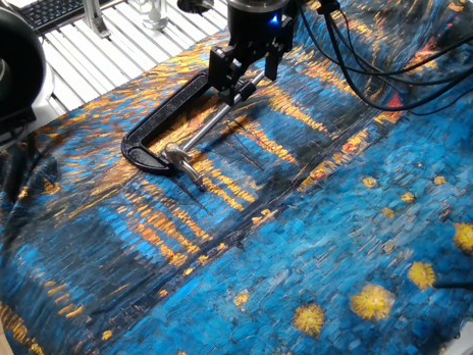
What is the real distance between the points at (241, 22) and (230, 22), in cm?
2.2
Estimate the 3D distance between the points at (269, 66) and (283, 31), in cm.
6.7
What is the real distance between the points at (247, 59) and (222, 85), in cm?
5.0
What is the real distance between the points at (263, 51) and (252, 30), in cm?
7.2
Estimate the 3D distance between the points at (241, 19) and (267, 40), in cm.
6.9
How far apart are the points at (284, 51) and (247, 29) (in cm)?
12.5
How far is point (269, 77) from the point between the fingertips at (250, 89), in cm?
4.3
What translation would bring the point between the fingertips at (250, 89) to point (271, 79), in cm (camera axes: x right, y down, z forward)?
3.5, -1.9, 1.5
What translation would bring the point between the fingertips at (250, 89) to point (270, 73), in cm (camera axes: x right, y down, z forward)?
3.3, -2.7, 1.0
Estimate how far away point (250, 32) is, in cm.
62.8
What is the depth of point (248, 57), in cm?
66.7
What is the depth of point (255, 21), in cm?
61.6
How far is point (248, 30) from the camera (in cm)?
62.6
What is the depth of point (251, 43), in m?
0.663
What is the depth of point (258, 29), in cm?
62.3
